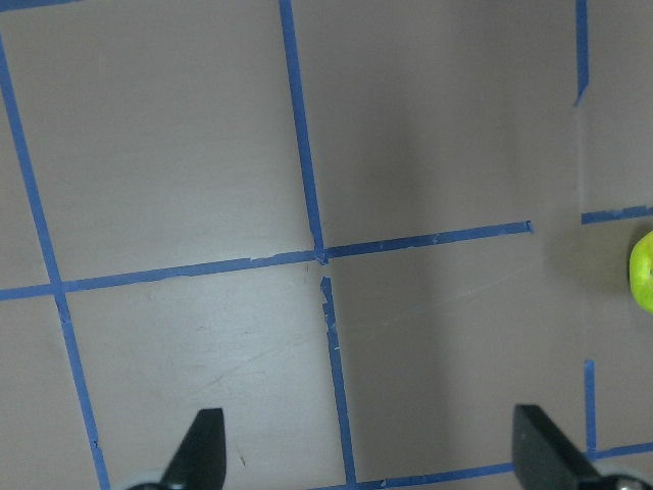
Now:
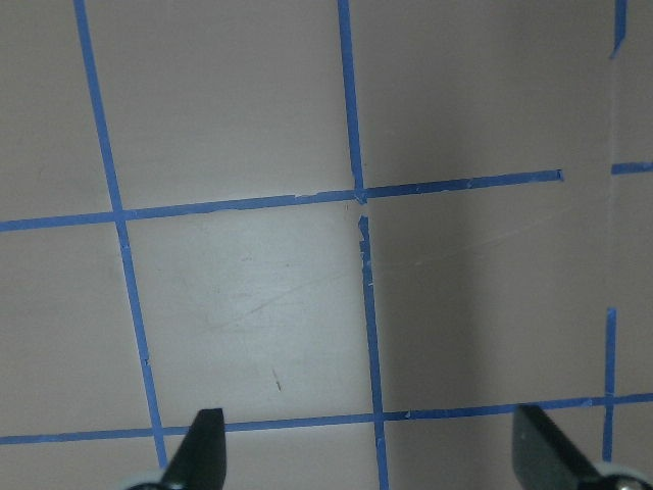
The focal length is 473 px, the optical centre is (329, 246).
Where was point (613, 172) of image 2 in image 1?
[583, 221]
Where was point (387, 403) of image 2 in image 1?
[360, 473]
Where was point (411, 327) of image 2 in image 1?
[382, 391]
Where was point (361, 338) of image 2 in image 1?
[329, 405]
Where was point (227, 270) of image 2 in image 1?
[180, 340]
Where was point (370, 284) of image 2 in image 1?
[337, 348]
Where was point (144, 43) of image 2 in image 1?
[77, 102]
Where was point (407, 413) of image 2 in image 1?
[383, 482]
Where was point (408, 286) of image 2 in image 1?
[377, 348]
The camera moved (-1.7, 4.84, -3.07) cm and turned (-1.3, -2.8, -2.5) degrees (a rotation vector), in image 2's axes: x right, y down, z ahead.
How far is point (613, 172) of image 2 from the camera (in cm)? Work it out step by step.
In image 1: (583, 221)
Lens distortion: small
Without the rotation = (583, 221) rotated by (1.3, 2.8, 2.5) degrees = (615, 221)
Disparity in y = 221 − 172 = 49 px
Pixels from centre = 221 − 246 = -25 px
Depth = (focal length × move down − pixels from centre × move ahead) ÷ disparity = (473 × 4.84 − (-25) × (-3.07)) ÷ 49 = (2289.32 − 76.75) ÷ 49 = 2212.57 ÷ 49 = 45.2 cm
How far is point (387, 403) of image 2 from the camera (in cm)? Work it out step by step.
In image 1: (360, 473)
Lens distortion: small
Without the rotation = (360, 473) rotated by (1.3, 2.8, 2.5) degrees = (373, 462)
Disparity in y = 462 − 403 = 59 px
Pixels from centre = 462 − 246 = 216 px
Depth = (focal length × move down − pixels from centre × move ahead) ÷ disparity = (473 × 4.84 − 216 × (-3.07)) ÷ 59 = (2289.32 − (-663.12)) ÷ 59 = 2952.44 ÷ 59 = 50.0 cm
